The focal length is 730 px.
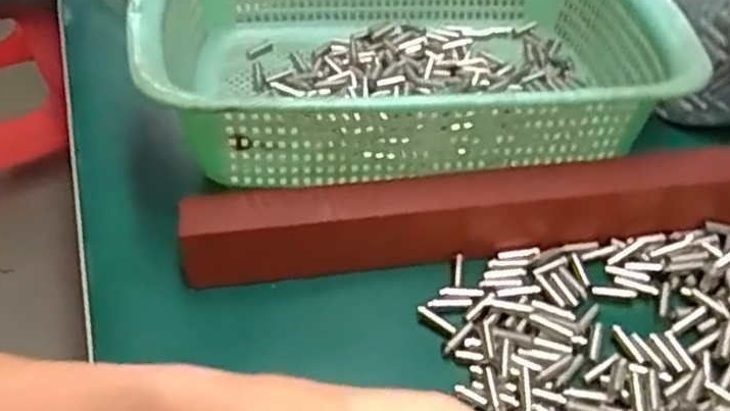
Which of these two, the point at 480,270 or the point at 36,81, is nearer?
the point at 480,270

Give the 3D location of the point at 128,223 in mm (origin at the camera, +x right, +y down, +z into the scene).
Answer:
(-129, 10, 400)

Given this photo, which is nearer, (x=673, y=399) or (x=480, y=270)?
(x=673, y=399)

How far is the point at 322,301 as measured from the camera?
1.143 ft

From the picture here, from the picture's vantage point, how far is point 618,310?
13.57 inches

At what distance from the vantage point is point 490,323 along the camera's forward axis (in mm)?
333

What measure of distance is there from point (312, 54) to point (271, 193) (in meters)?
0.175

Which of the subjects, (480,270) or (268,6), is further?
(268,6)

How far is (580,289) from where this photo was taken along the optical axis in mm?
354

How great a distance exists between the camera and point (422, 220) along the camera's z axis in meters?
0.351

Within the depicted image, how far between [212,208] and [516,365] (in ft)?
0.513

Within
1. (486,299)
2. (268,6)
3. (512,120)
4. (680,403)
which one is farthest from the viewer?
(268,6)

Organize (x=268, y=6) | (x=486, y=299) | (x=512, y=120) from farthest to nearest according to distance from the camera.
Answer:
(x=268, y=6)
(x=512, y=120)
(x=486, y=299)

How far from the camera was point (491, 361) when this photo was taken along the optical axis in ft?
1.048

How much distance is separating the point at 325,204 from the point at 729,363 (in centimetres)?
19.5

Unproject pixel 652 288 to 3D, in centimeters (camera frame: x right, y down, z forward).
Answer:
(14.1, 4.1, 35.3)

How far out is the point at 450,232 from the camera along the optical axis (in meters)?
0.365

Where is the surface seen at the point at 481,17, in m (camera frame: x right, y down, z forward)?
(0.086, -0.138, 0.531)

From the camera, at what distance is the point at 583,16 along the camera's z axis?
499 millimetres

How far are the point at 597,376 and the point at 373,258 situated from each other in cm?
11.9

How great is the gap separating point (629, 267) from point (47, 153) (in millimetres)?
1348

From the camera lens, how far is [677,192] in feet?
1.207

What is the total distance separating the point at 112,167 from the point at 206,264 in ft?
0.431
